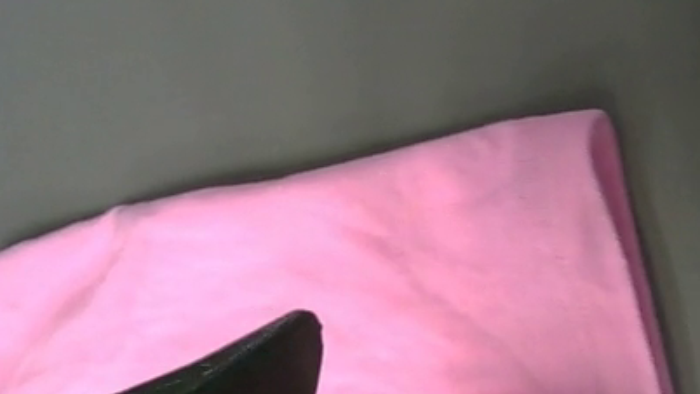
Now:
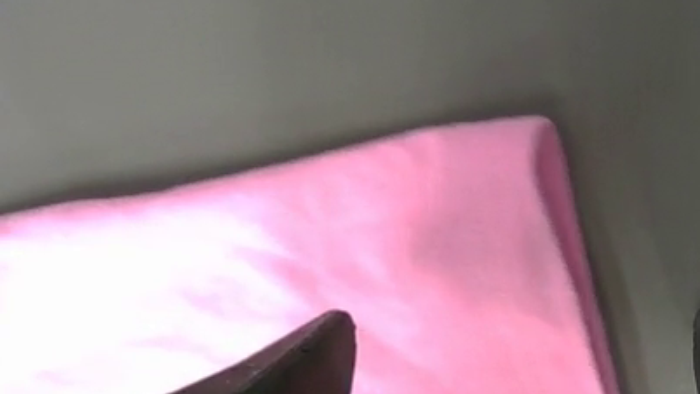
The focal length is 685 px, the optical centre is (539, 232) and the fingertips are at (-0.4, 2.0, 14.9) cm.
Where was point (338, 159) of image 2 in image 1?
[428, 149]
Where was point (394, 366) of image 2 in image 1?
[469, 333]
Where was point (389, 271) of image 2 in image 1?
[467, 245]
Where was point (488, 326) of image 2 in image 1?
[551, 294]
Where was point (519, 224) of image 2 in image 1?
[578, 201]
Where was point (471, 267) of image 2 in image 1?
[536, 241]
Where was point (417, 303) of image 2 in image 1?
[491, 274]
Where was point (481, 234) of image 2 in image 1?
[545, 211]
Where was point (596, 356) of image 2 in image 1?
[644, 321]
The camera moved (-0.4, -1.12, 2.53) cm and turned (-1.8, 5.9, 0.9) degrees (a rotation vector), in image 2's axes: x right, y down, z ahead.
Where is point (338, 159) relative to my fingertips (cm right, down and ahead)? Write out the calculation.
Match in image 1: (428, 149)
Lens distortion: small
Corrected for the turn = (428, 149) rotated by (1.8, -5.9, -0.9) degrees = (352, 127)
Disparity in y = 127 - 159 = -32 px
Pixels from centre = 127 - 232 = -105 px
Depth = (focal length * move down - pixels from centre * move ahead) / disparity = (685 * (-1.12) - (-105) * 2.53) / (-32) = (-767.2 - (-265.65)) / (-32) = -501.55 / (-32) = 15.7 cm
Right of the camera = (x - centre x) * depth / focal length = (338 - 539) * 15.7 / 685 = -4.6 cm
Down from the camera = (y - centre y) * depth / focal length = (159 - 232) * 15.7 / 685 = -1.7 cm
From the fingertips = (right, down, depth) - fingertips = (-4.6, -1.7, 15.7) - (-0.4, 2.0, 14.9) = (-4.2, -3.7, 0.8) cm
Would closing now pinch that exact spot? no
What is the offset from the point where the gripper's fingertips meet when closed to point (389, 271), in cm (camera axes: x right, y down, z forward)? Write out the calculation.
Match in image 1: (467, 245)
Lens distortion: small
Corrected for the turn = (467, 245) rotated by (1.8, -5.9, -0.9) degrees = (395, 225)
Disparity in y = 225 - 271 = -46 px
Pixels from centre = 225 - 232 = -7 px
Depth = (focal length * move down - pixels from centre * move ahead) / disparity = (685 * (-1.12) - (-7) * 2.53) / (-46) = (-767.2 - (-17.71)) / (-46) = -749.49 / (-46) = 16.3 cm
Right of the camera = (x - centre x) * depth / focal length = (389 - 539) * 16.3 / 685 = -3.6 cm
Down from the camera = (y - centre y) * depth / focal length = (271 - 232) * 16.3 / 685 = 0.9 cm
From the fingertips = (right, down, depth) - fingertips = (-3.6, 0.9, 16.3) - (-0.4, 2.0, 14.9) = (-3.2, -1.1, 1.4) cm
Would closing now pinch that exact spot? no
